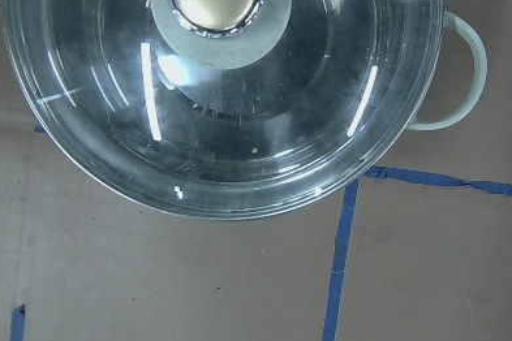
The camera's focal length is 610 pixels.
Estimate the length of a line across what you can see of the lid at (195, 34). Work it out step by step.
Actual span ≈ 23.9 cm
Edge pixels: (5, 34), (439, 34)
Apparent span = 439 - 5 = 434 px
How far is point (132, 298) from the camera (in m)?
0.48
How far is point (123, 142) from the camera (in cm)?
35.8
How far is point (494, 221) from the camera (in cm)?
48.7
